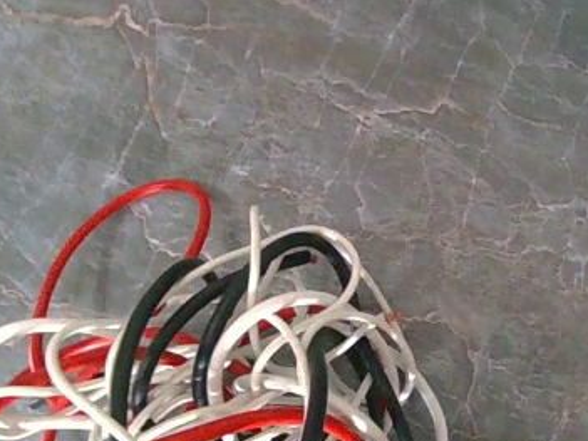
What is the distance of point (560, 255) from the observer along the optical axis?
6.39 inches

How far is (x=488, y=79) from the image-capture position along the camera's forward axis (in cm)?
17.8

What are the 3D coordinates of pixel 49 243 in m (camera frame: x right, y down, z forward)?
(-0.072, 0.007, 0.207)

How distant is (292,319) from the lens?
13.9 centimetres

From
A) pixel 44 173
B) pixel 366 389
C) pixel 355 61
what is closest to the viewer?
pixel 366 389

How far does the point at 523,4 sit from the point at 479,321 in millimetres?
90

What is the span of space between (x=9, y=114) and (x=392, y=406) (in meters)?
0.153

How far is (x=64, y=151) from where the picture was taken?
8.38 inches

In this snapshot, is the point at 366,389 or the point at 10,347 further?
the point at 10,347

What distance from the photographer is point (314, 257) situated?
0.524ft

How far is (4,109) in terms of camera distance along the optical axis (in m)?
0.223

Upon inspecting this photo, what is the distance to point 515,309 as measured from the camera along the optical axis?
163 millimetres

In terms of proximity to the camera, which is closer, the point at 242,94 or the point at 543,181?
the point at 543,181

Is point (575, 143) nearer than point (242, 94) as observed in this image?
Yes

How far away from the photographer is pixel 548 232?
0.164m

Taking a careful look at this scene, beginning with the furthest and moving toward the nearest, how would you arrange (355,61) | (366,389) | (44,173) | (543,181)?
(44,173), (355,61), (543,181), (366,389)

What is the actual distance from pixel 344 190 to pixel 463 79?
4.5 centimetres

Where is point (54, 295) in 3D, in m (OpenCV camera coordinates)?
(-0.069, 0.022, 0.203)

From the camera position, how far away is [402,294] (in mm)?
173

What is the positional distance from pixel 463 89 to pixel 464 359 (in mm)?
74

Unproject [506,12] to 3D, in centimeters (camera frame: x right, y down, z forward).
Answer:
(6.0, -5.9, 18.1)

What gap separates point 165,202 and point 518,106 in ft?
0.343

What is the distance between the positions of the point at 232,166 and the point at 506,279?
0.084 metres
